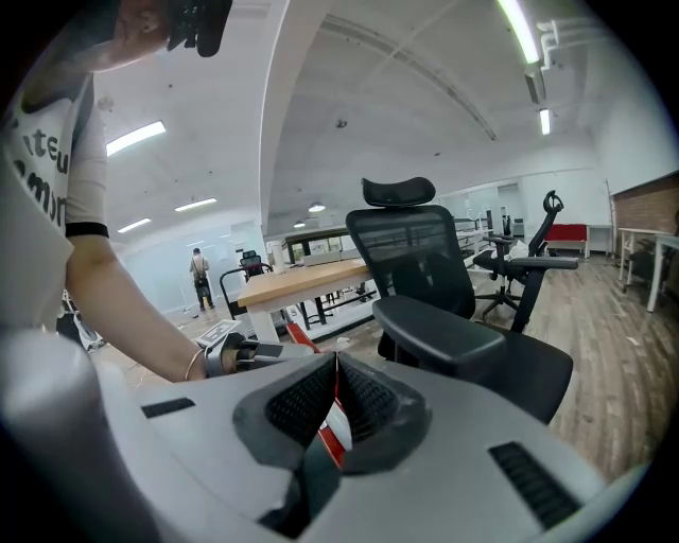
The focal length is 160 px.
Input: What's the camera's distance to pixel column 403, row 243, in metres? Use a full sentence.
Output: The distance between the lens and pixel column 403, row 243 is 0.612 metres.
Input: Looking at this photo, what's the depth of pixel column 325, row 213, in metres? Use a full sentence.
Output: Seen from the camera, pixel column 325, row 213 lies at a depth of 7.606 metres.
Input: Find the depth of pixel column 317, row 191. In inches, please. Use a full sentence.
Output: Looking through the camera, pixel column 317, row 191 is about 213.8 inches away.
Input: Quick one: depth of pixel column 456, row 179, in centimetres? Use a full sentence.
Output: Pixel column 456, row 179 has a depth from the camera of 462.9 centimetres.
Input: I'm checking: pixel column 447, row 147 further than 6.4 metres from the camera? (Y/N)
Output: N.
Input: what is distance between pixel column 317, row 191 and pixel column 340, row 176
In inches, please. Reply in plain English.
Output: Straight-line distance, pixel column 317, row 191 to pixel column 340, row 176: 41.7 inches.
